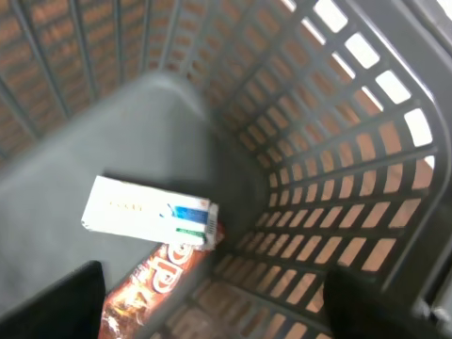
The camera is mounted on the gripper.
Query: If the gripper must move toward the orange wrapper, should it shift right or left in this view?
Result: left
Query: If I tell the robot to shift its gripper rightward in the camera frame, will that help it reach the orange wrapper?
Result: no
